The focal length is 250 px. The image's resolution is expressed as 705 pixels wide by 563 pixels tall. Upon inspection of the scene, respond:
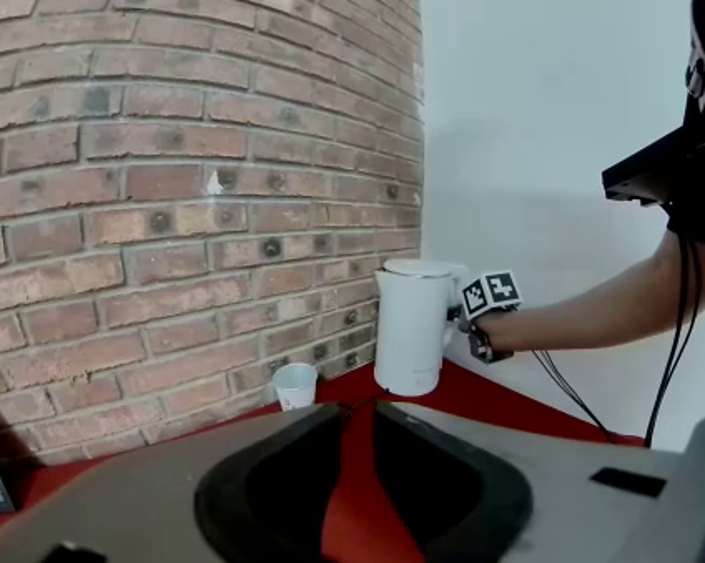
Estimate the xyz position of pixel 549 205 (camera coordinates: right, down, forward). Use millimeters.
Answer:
(419, -165, 445)

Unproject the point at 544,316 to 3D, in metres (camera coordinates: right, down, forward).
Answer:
(0.296, 0.053, 0.331)

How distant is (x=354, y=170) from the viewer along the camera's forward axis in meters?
0.506

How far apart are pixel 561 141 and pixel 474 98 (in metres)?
0.236

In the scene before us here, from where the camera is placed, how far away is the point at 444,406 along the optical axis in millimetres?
453

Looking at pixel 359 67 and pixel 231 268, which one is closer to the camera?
pixel 231 268

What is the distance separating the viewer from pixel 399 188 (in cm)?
60.8

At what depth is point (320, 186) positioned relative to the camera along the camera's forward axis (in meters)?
0.463

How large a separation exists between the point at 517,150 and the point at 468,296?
0.361 metres

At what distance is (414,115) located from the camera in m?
0.591

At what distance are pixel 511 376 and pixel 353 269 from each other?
464mm

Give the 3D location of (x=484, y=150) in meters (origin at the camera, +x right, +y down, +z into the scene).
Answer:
(0.316, -0.317, 0.525)

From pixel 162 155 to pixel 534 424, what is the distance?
762 mm

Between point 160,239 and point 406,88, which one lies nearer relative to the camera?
point 160,239

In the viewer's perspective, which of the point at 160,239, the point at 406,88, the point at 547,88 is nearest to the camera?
the point at 160,239

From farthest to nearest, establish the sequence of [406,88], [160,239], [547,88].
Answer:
[406,88] → [547,88] → [160,239]

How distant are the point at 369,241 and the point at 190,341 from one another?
41.8 centimetres

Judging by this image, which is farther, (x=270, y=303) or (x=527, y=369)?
(x=527, y=369)

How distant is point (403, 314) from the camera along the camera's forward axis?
1.493 ft

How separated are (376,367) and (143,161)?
555 mm

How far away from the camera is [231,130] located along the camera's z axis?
0.336 m

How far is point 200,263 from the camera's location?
35.3cm

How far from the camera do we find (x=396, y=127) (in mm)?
556
